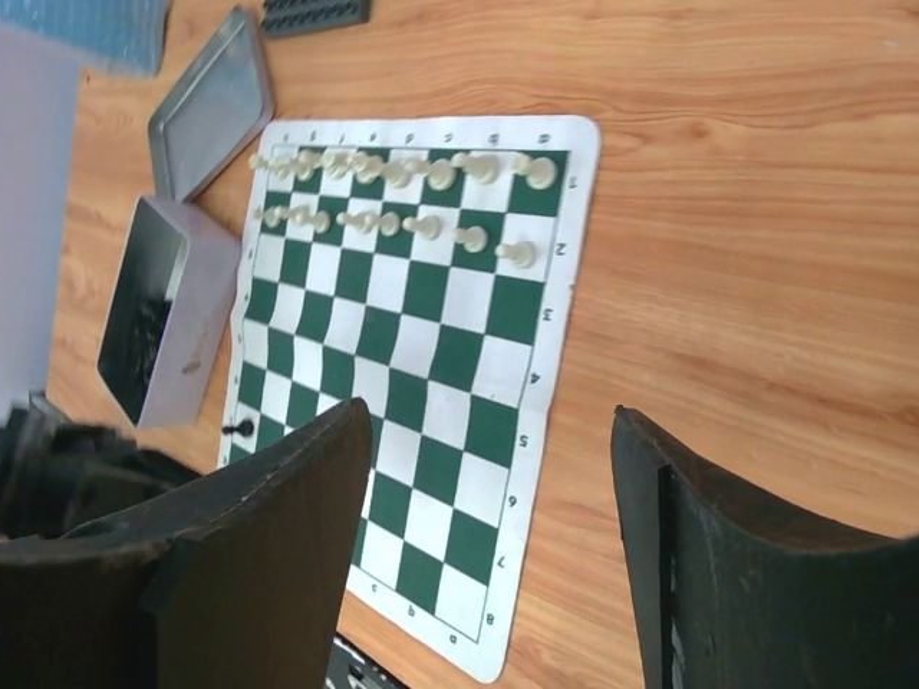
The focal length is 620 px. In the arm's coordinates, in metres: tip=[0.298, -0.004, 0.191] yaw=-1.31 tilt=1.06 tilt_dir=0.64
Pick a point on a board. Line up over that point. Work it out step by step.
Board: at (399, 322)
Where the gripper would land: (709, 399)
Error right in the picture ≈ -0.210 m
Error up in the picture ≈ 0.050 m
Picture right, in the arm's axes = (cos(yaw), sin(yaw)) = (cos(-1.31), sin(-1.31)) = (0.258, -0.966)
Picture up, in the arm's axes = (-sin(yaw), cos(yaw)) = (0.966, 0.258)
Move = error right × picture right + error up × picture up = -0.210 × (0.258, -0.966) + 0.050 × (0.966, 0.258) = (-0.006, 0.216) m
Target = tip + move = (0.298, -0.004) + (-0.006, 0.216) = (0.292, 0.212) m
Length of the move = √((-0.006)² + 0.216²) = 0.216 m
Already lined up (within 0.02 m)? 0.216 ≥ 0.02, so no
